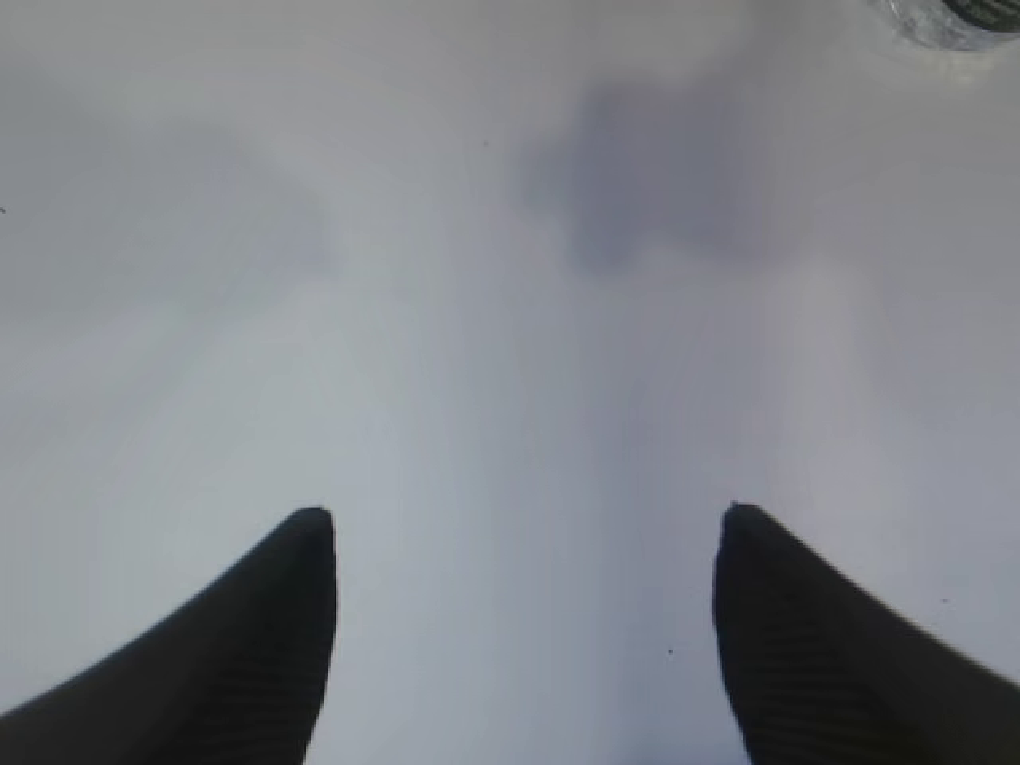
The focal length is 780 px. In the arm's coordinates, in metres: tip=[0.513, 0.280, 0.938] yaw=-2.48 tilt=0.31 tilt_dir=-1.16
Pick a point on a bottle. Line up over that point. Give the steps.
Bottle: pixel (950, 24)
Going straight down, the gripper lands at: (483, 414)
Gap right in the picture ≈ 0.154 m
Gap up in the picture ≈ 0.132 m
Picture right, in the arm's axes = (cos(yaw), sin(yaw)) = (cos(-2.48), sin(-2.48)) = (-0.789, -0.614)
Picture up, in the arm's axes = (-sin(yaw), cos(yaw)) = (0.614, -0.789)
Move = gap right · picture right + gap up · picture up = 0.154 · (-0.789, -0.614) + 0.132 · (0.614, -0.789) = (-0.040, -0.199) m
Goal = tip + move = (0.513, 0.280) + (-0.040, -0.199) = (0.473, 0.081) m
Distance to move = √((-0.040)² + (-0.199)²) = 0.203 m
Lined up to begin with (within 0.02 m)? 0.203 ≥ 0.02, so no
